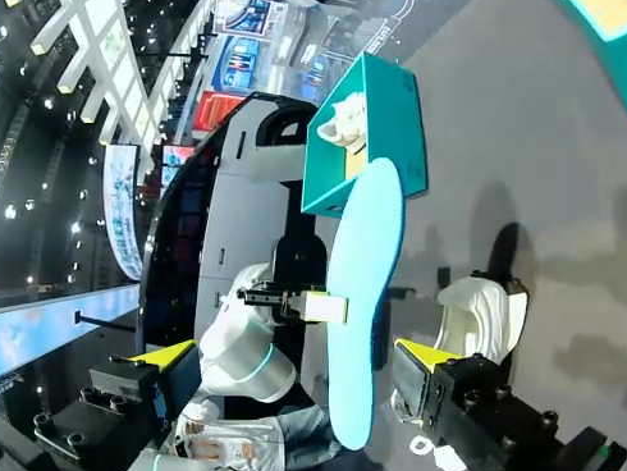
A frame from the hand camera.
From the viewpoint of this photo, the point at [520, 339] is 26.0 centimetres away.
Seen from the camera, the insole located at [360, 301] lies at a depth of 20.5 centimetres.
Of the point at [449, 190] and the point at [242, 49], the lower depth value goes to the point at [449, 190].
The segment joining the insole located at [360, 301] and the point at [242, 49] has a length of 809.1 centimetres.
Between the point at [239, 28] and the point at [283, 424], the lens is nearest to the point at [283, 424].
The estimated distance from the point at [520, 339] to the point at [449, 190] is 27.5 centimetres.
From the look of it, the point at [435, 341] is 40.9 centimetres from the camera.
The distance from the point at [174, 45] to the point at [283, 424] is 892.0 centimetres.
